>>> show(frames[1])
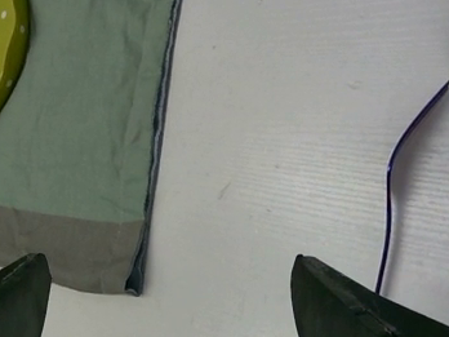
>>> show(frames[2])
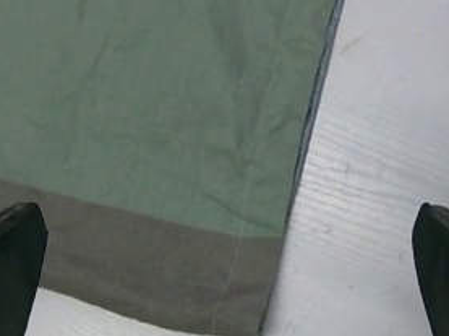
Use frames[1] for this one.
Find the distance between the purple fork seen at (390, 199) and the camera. 26.0 centimetres
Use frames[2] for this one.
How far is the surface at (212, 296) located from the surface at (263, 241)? 3.8 centimetres
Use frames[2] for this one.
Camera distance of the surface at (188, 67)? 34.8 centimetres
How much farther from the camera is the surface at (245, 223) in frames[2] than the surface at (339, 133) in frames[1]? 4.9 centimetres
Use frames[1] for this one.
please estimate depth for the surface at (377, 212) 26.6 centimetres
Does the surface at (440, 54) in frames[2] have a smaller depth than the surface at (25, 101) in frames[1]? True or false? true
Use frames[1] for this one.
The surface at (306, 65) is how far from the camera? 29.8 centimetres
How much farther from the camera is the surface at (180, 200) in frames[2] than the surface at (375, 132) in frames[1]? 6.8 centimetres
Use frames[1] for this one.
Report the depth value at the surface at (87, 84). 38.3 centimetres
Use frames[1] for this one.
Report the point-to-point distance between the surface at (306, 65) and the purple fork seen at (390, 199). 9.0 centimetres
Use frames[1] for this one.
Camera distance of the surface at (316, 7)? 30.0 centimetres
